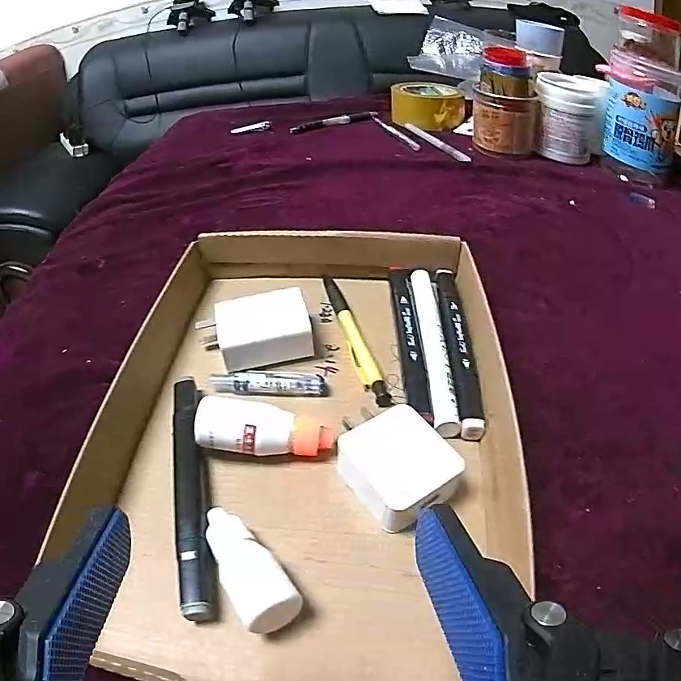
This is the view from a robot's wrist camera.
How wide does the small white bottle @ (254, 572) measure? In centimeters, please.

2.6 centimeters.

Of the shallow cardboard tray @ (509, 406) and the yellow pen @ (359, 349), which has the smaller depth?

The shallow cardboard tray.

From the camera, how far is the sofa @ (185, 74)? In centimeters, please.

133.3 centimeters.

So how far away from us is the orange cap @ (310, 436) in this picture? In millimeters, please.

245 millimeters.

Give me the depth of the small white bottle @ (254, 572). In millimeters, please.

196 millimeters.

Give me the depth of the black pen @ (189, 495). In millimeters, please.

235 millimeters.

